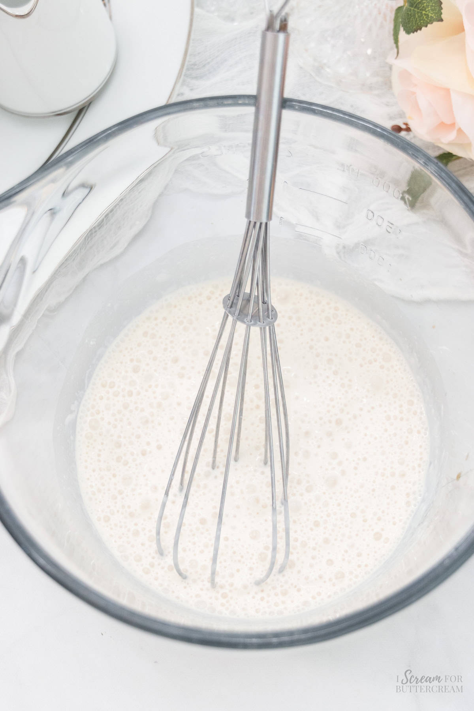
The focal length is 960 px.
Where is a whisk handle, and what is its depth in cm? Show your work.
Location: (266, 121)
Endpoints: (258, 220), (279, 18)
Size in the image = √((279 − 258)² + (220 − 18)²) = 203 px
Real size ≈ 7.0 cm
Distance = focal length × real size ÷ size in the image = 960 × 7.0 ÷ 203 = 33.1 cm
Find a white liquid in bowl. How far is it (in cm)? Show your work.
Location: (326, 451)
Endpoints: (76, 451), (426, 451)
Size in the image = 426 − 76 = 350 px
Real size ≈ 17.2 cm
Distance = focal length × real size ÷ size in the image = 960 × 17.2 ÷ 350 = 47.2 cm
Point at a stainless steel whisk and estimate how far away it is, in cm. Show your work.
Location: (250, 316)
Endpoints: (212, 584), (284, 4)
Size in the image = √((284 − 212)² + (584 − 4)²) = 584 px
Real size ≈ 22.8 cm
Distance = focal length × real size ÷ size in the image = 960 × 22.8 ÷ 584 = 37.5 cm
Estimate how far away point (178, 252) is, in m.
0.494
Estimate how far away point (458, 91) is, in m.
0.432
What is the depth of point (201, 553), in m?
0.453
